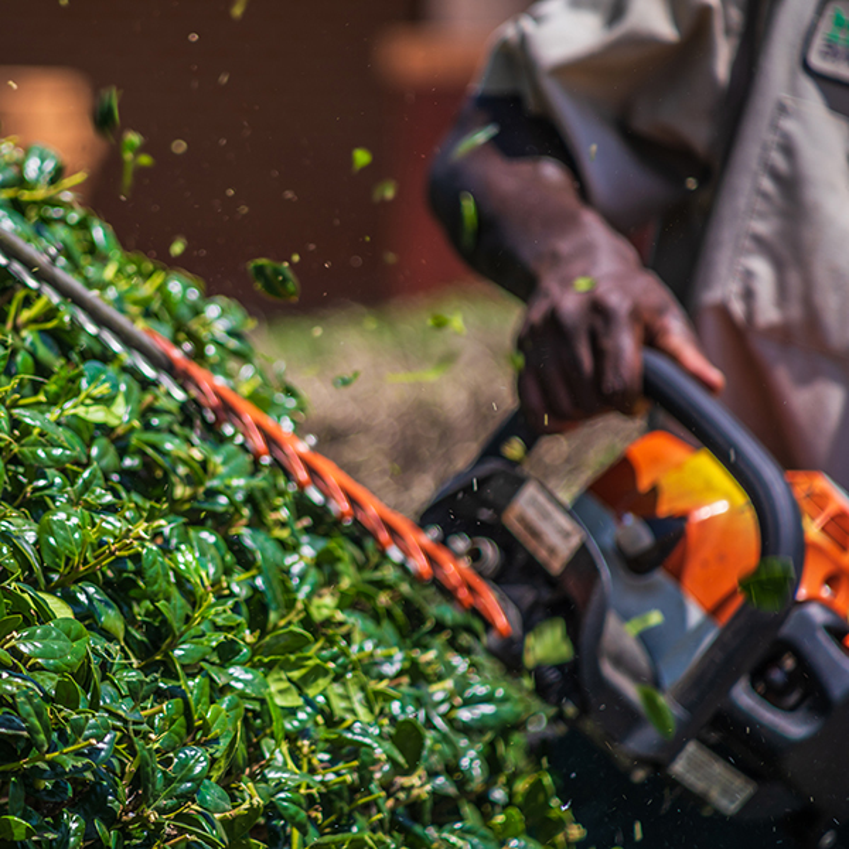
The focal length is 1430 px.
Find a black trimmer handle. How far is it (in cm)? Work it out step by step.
Location: (771, 534)
Opposite edges: (692, 378), (695, 735)
Size in the image = √((695 - 692)² + (735 - 378)²) = 357 px
True size ≈ 18.0 cm
Distance from the camera = focal length × true size / size in the image = 1430 × 18.0 / 357 = 72.1 cm
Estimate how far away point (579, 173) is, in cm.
98.0
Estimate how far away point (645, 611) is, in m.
0.784
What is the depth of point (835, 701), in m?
0.702
